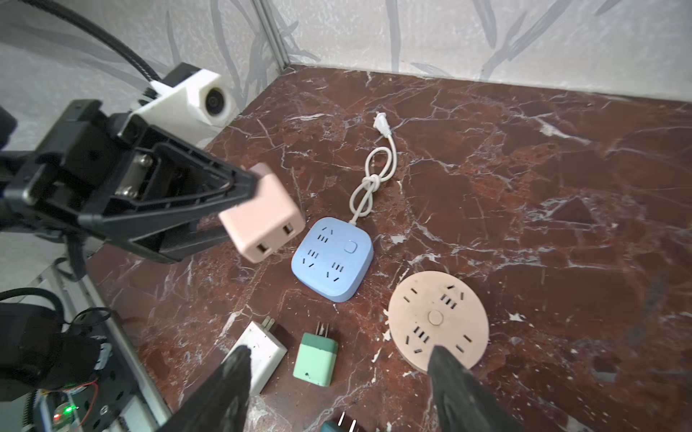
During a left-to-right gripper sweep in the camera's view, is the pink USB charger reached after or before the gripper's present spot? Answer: before
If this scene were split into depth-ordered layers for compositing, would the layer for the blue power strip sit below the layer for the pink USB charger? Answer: yes
